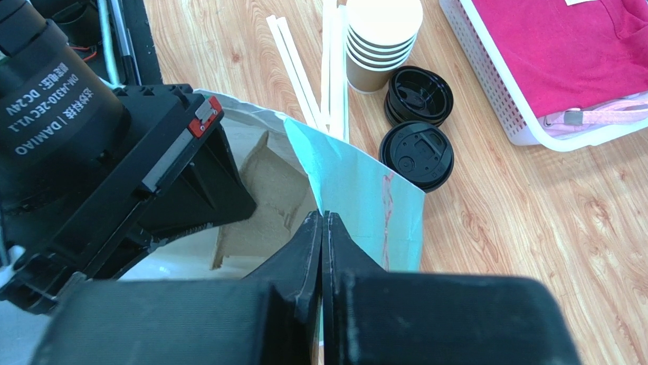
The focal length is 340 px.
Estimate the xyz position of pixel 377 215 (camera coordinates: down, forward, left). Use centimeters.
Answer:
(1.9, 19.4, -3.0)

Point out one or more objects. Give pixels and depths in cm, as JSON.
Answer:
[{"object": "white basket", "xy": [496, 96], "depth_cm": 48.6}]

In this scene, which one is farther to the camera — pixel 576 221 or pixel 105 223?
pixel 576 221

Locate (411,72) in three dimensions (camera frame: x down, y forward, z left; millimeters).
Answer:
(-150, 461, -119)

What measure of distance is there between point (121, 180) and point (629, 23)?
2.009 feet

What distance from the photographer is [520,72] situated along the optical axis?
44.5cm

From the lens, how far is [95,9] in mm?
482

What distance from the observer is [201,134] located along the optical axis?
0.145 m

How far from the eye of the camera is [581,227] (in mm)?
488

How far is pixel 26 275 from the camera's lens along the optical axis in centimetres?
9.9

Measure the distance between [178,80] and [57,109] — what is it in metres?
0.453

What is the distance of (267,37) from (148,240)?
46.7 centimetres

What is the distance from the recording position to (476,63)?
19.89 inches

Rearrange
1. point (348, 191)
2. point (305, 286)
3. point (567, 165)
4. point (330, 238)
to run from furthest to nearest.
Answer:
point (567, 165)
point (348, 191)
point (330, 238)
point (305, 286)

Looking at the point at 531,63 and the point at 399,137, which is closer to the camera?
the point at 399,137

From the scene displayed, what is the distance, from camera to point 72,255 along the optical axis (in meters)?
0.106

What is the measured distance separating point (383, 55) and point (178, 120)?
0.325 meters

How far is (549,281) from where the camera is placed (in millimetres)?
470
